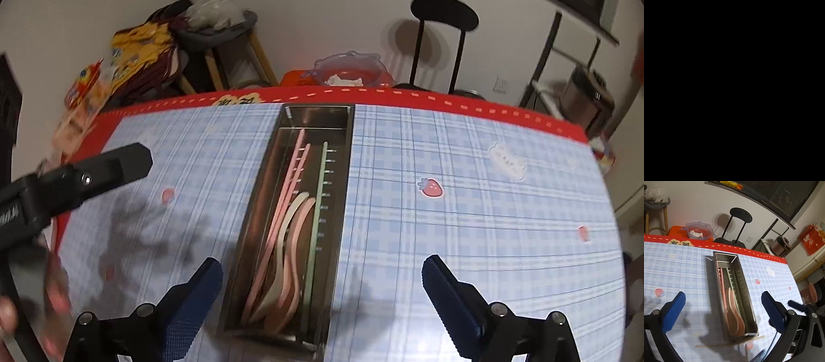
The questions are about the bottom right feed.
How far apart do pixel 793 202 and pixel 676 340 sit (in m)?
1.937

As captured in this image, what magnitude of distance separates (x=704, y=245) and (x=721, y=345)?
0.357 metres

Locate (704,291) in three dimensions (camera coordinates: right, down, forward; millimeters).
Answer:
(-85, 60, 263)

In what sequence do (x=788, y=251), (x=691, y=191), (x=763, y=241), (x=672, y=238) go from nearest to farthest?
(x=672, y=238) < (x=691, y=191) < (x=788, y=251) < (x=763, y=241)

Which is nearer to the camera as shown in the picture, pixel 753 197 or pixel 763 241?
pixel 753 197

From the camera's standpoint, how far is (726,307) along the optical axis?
10.18 inches

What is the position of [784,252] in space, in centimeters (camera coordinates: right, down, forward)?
(73.2, -26.4, 122.1)

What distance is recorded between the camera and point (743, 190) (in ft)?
2.501

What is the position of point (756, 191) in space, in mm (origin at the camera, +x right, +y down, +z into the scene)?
(308, -975, 841)

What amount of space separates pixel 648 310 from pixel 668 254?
194mm

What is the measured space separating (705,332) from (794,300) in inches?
20.09

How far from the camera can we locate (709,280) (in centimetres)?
28.9

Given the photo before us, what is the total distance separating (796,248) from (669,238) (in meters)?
2.037

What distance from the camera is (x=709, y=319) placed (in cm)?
22.7

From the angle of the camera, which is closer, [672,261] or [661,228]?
[672,261]

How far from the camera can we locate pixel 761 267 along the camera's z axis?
45.5 cm

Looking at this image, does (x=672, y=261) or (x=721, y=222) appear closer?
(x=672, y=261)

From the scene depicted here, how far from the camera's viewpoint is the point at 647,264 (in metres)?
0.201

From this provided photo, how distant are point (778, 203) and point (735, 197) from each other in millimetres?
758

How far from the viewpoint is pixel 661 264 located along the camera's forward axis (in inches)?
9.01

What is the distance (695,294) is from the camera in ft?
0.803

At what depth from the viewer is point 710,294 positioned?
0.268 m

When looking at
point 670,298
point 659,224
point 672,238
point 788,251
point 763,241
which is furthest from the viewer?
point 763,241
